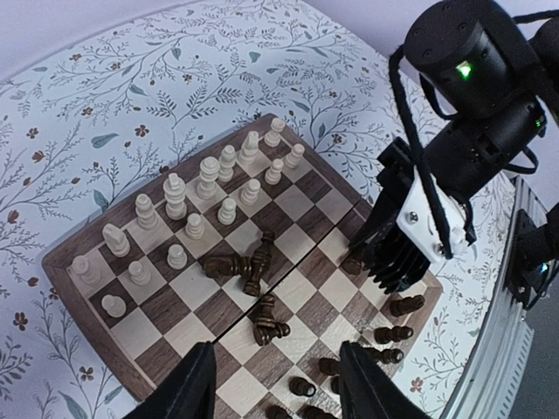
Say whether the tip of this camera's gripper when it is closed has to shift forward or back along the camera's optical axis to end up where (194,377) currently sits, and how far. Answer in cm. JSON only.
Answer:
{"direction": "back", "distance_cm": 2.1}

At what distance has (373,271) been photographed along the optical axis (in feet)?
0.513

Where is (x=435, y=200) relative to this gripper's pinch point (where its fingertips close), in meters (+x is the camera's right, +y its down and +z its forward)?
(0.085, -0.054, 0.052)

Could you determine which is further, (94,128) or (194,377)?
(94,128)

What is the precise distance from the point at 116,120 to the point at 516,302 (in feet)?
2.036

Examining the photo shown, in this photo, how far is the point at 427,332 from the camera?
0.289 meters

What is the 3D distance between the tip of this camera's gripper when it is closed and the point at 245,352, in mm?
137

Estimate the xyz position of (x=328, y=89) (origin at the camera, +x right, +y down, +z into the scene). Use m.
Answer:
(0.079, -0.177, 0.427)

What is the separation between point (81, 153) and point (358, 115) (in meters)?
0.370

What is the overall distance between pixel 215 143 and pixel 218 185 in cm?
5.0

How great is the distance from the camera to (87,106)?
0.979 feet

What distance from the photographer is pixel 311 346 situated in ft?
0.750

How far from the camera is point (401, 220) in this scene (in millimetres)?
155

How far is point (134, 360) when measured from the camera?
0.185m

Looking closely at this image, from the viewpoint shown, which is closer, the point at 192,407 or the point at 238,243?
the point at 192,407

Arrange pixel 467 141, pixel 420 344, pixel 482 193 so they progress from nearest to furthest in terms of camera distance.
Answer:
pixel 467 141, pixel 420 344, pixel 482 193

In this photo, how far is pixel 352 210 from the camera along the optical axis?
0.301 meters

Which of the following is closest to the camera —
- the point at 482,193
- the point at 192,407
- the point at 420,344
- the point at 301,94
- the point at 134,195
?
the point at 192,407

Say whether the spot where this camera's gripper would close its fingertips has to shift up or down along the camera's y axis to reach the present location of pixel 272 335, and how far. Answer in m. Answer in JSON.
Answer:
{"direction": "down", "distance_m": 0.049}

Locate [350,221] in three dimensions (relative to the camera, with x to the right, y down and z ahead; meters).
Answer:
(0.074, 0.016, 0.295)

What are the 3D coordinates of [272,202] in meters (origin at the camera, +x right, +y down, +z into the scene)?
(-0.004, -0.003, 0.280)

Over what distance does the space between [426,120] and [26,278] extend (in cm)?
60.9

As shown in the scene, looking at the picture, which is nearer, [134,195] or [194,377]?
[194,377]

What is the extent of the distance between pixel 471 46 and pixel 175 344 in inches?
10.76

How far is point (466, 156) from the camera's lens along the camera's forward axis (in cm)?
18.1

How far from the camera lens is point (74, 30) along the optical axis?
345 mm

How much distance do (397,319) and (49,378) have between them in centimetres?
32.6
